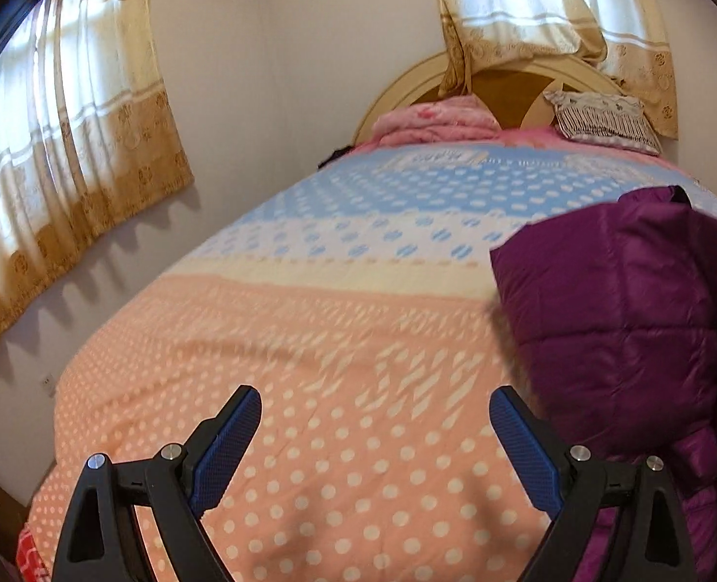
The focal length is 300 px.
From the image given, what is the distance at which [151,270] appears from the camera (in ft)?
3.988

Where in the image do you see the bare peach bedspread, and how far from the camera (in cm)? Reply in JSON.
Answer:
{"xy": [273, 358], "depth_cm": 27.5}

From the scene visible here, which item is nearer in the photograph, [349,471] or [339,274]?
[349,471]

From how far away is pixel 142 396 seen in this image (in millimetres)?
259

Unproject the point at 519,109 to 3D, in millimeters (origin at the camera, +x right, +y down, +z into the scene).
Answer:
(845, -983, 1231)

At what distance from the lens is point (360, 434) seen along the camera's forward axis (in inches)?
7.72

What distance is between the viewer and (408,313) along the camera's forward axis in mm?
291

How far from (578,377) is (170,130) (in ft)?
5.395

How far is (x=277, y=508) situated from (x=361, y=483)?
6.0 cm

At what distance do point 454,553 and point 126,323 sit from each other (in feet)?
1.819

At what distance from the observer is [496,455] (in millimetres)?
158

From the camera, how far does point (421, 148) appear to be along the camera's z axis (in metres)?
1.022

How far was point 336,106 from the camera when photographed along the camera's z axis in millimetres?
1708

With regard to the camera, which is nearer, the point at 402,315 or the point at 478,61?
the point at 402,315

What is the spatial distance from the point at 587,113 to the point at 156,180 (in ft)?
6.712

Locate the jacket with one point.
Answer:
[632,319]

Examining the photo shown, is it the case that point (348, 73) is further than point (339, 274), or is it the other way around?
point (348, 73)

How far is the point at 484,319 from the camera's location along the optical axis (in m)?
0.261

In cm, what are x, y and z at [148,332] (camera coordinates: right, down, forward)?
(-31.1, 5.8, 36.3)

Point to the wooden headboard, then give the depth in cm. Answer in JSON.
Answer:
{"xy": [514, 88], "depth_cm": 117.0}
